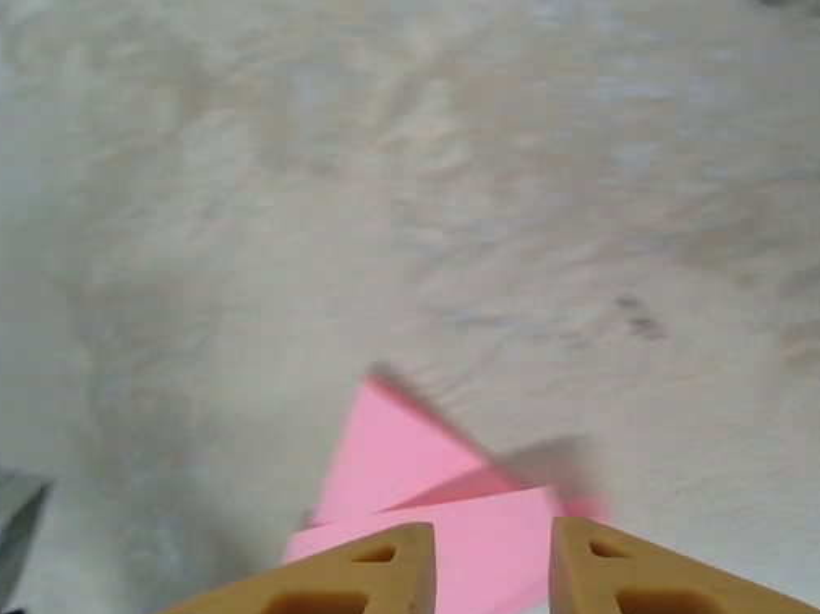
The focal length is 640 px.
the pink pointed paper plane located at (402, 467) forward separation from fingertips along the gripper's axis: 77 mm
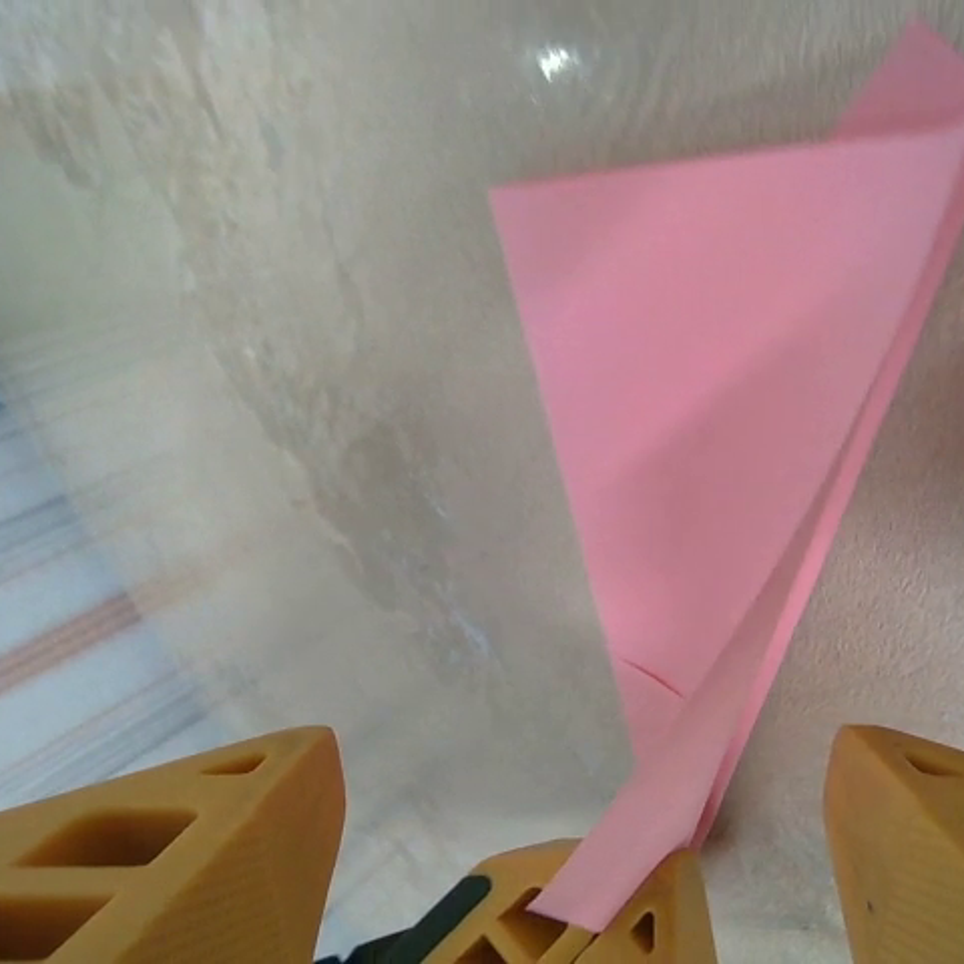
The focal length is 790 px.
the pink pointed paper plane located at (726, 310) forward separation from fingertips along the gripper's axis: 48 mm
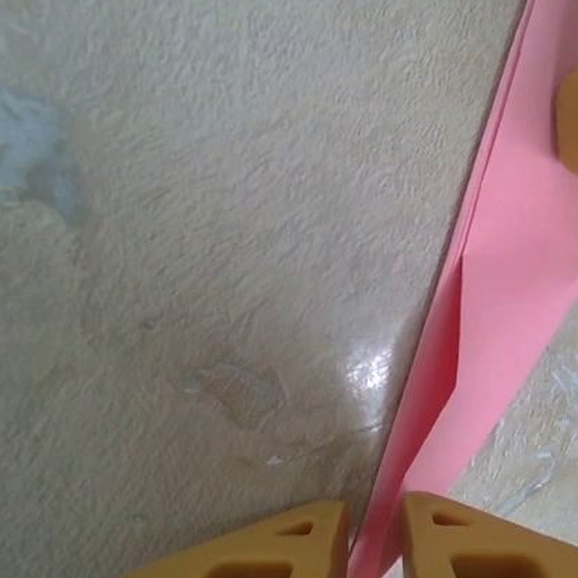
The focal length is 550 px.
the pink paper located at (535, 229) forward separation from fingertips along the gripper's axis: 25 mm
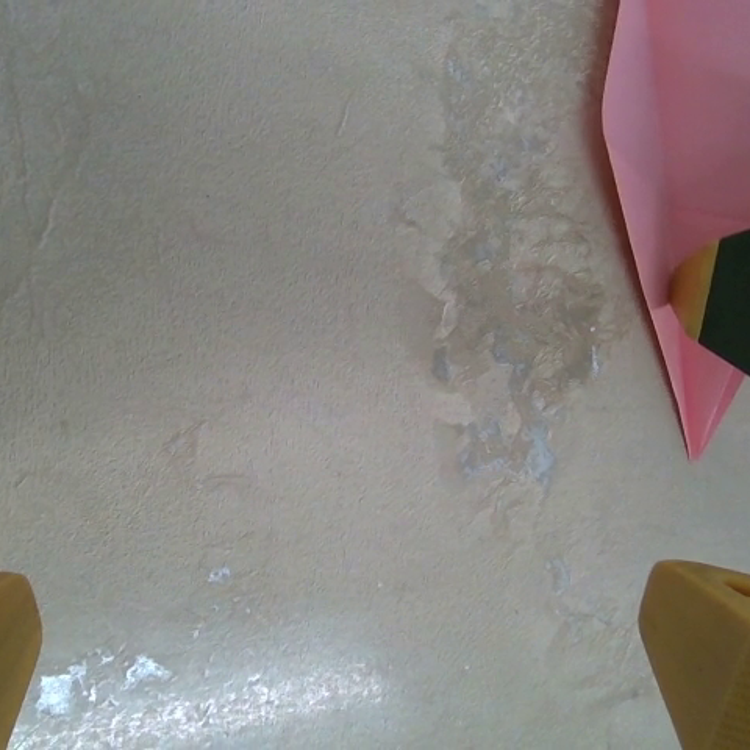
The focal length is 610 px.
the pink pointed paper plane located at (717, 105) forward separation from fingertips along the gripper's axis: 202 mm
